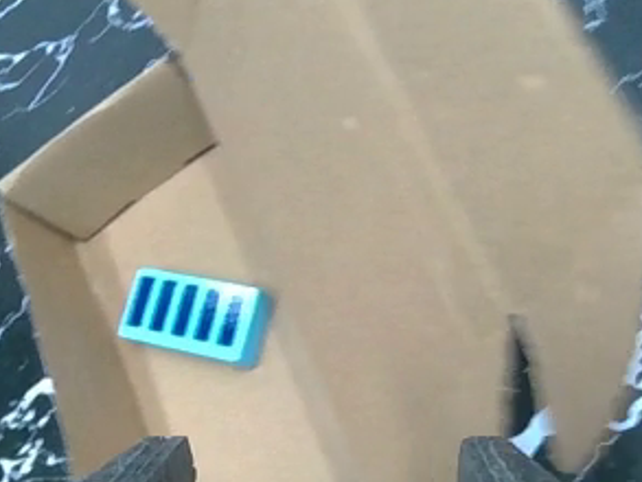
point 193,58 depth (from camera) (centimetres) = 32.3
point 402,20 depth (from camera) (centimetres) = 19.4
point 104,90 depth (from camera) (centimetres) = 41.8
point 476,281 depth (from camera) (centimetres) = 17.4
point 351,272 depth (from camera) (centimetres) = 22.8
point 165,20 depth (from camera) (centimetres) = 32.5
